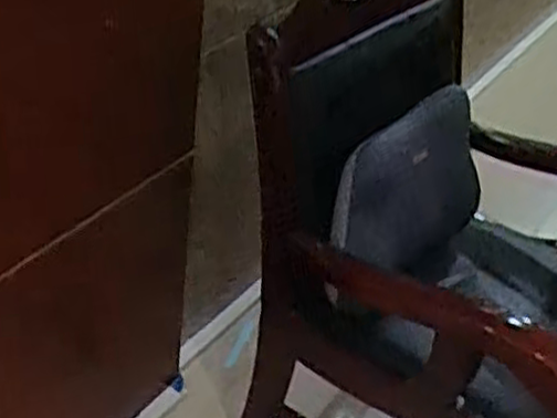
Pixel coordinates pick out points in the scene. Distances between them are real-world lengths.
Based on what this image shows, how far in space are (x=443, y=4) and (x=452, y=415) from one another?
800mm

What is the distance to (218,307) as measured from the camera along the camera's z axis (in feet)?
7.984

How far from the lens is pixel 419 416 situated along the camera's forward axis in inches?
57.45

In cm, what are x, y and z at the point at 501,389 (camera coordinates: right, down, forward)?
(35.9, 29.9, 137.2)

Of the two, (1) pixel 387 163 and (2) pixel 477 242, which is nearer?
(1) pixel 387 163

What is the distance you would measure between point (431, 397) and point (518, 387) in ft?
0.466

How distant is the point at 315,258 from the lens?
1.535 metres

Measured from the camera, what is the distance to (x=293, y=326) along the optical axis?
1.691 metres

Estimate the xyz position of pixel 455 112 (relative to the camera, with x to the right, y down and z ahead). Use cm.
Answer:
(30.4, -16.4, 153.1)

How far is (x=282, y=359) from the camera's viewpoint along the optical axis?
5.778 feet

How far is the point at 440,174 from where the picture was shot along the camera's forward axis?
1.517 metres

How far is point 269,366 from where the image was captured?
1791 millimetres

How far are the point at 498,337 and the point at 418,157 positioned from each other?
1.118 ft

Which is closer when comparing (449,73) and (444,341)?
(444,341)

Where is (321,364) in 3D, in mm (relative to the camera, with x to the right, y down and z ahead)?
(86, 320, 1669)

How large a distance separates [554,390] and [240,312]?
1107mm

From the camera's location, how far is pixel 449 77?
1.721m

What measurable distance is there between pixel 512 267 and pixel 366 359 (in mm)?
426

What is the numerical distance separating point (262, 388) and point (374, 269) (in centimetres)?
49.8

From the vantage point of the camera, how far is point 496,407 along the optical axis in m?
1.389
